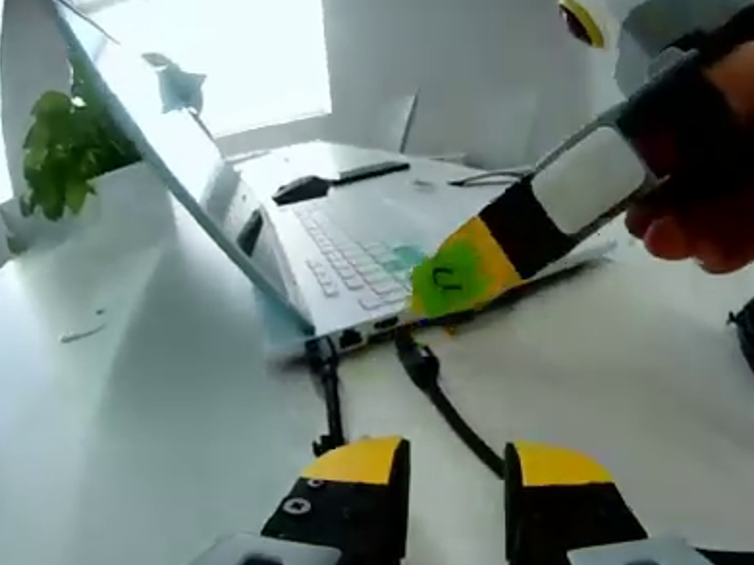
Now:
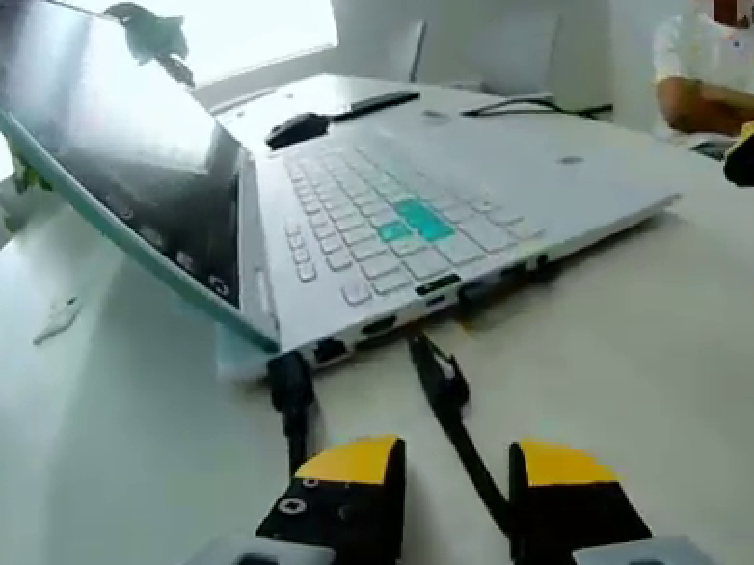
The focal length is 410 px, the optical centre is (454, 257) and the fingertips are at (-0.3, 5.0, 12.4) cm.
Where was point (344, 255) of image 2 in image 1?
[357, 280]
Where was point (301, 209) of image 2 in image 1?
[318, 249]
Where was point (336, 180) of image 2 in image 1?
[344, 230]
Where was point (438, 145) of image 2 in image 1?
[428, 208]
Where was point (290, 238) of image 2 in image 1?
[312, 268]
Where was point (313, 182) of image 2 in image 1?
[325, 231]
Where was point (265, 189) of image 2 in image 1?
[283, 233]
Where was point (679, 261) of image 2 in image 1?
[612, 288]
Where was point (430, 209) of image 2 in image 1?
[423, 253]
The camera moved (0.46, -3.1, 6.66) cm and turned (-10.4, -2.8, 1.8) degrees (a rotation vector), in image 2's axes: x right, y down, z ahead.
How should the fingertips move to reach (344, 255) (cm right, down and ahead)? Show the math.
Same point in image 1: (357, 280)
Lens distortion: small
With the camera's turn undone = (357, 280) rotated by (10.4, 2.8, -1.8) degrees = (377, 208)
Disparity in y = 208 - 255 = -47 px
Pixels from centre = 208 - 257 = -49 px
Depth = (focal length * move down - pixels from centre * move ahead) / disparity = (410 * (-3.1) - (-49) * 6.66) / (-47) = (-1271 - (-326.34)) / (-47) = -944.66 / (-47) = 20.1 cm
Right of the camera ≈ -5.6 cm
Down from the camera ≈ -0.1 cm
From the fingertips = (right, down, depth) - fingertips = (-5.6, -0.1, 20.1) - (-0.3, 5.0, 12.4) = (-5.3, -5.1, 7.7) cm
Between the fingers? no
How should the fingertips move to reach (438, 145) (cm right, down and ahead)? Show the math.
Same point in image 1: (428, 208)
Lens distortion: too large to triangulate
Depth by eye ≈ 34.7 cm
Right of the camera ≈ -1.4 cm
Down from the camera ≈ -9.7 cm
From the fingertips = (right, down, depth) - fingertips = (-1.4, -9.7, 34.7) - (-0.3, 5.0, 12.4) = (-1.1, -14.7, 22.3) cm
Between the fingers? no
